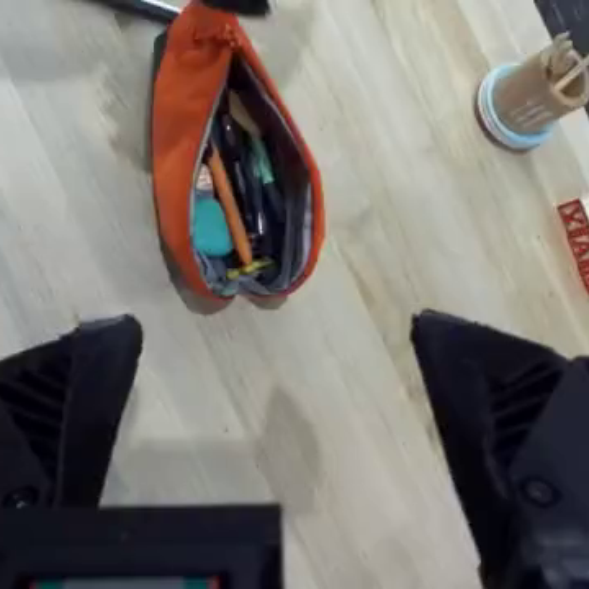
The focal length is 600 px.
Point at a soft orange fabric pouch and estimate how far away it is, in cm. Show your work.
Pixel: (208, 59)
Endpoints: (151, 155), (304, 142)
Size in the image = sqrt((304 - 151)^2 + (155 - 142)^2) = 154 px
Physical size: about 10.9 cm
Distance from the camera = focal length * physical size / size in the image = 600 * 10.9 / 154 = 42.5 cm
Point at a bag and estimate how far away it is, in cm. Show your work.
Pixel: (234, 164)
Endpoints: (151, 155), (304, 142)
Size in the image = sqrt((304 - 151)^2 + (155 - 142)^2) = 154 px
Physical size: about 10.9 cm
Distance from the camera = focal length * physical size / size in the image = 600 * 10.9 / 154 = 42.5 cm
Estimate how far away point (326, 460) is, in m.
0.468
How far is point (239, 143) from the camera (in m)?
0.447
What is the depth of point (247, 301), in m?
0.469
